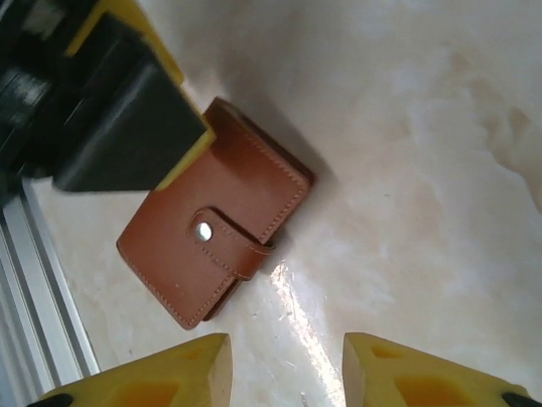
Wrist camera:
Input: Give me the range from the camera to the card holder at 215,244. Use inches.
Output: Approx. 8 inches.
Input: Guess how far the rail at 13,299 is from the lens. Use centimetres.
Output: Approx. 30 centimetres.
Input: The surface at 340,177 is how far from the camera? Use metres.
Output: Approx. 0.20 metres.
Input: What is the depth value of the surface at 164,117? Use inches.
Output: Approx. 6 inches.
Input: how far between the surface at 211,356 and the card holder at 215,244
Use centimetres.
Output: Approx. 13 centimetres.
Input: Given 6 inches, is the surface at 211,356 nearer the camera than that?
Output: Yes.
